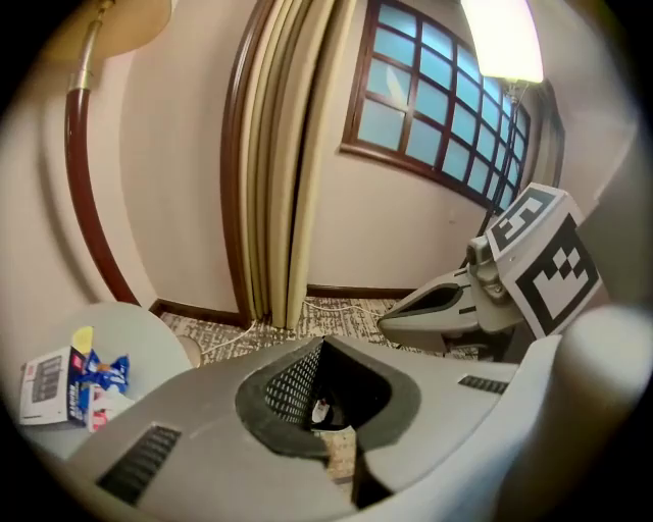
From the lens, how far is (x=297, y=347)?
8.9 cm

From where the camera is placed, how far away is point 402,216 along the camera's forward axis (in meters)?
0.856

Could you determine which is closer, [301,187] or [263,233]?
[301,187]

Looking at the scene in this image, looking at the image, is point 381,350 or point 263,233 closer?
point 381,350

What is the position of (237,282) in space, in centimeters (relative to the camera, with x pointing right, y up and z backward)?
(-37.7, -11.0, -62.0)

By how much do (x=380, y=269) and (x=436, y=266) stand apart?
52.0 centimetres

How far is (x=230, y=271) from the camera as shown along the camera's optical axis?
0.586m

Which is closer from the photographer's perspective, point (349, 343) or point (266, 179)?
point (349, 343)

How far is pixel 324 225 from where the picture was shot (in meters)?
0.842

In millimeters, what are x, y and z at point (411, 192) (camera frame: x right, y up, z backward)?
(510, 382, -782)

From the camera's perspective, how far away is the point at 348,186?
0.744 metres

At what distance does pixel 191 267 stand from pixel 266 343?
533 mm

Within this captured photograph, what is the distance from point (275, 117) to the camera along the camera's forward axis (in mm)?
394

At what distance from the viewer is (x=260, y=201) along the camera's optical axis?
1.747 feet

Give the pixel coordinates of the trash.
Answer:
(108, 374)

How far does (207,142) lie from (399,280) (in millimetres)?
1349

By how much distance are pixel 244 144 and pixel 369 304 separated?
3.879ft

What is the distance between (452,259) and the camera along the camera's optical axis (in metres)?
1.073
